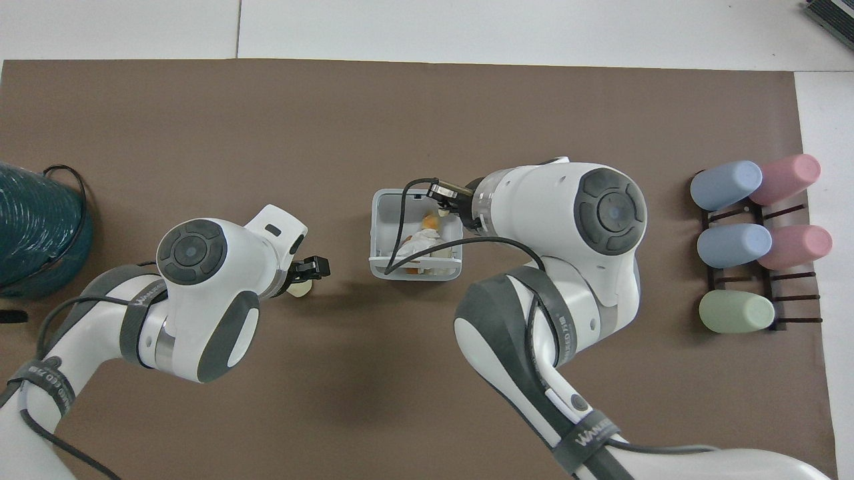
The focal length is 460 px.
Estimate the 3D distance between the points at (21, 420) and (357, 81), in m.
0.74
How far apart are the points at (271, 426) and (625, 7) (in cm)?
109.3
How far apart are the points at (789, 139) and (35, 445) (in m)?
1.24
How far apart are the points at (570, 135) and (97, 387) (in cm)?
101.0
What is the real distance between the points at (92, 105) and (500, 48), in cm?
83.6
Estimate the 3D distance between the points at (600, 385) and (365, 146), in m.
0.64
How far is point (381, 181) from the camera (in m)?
0.90
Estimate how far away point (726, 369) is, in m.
0.85
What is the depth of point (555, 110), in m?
0.93
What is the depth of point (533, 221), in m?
0.41
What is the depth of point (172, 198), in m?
0.89
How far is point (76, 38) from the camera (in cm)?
94.3
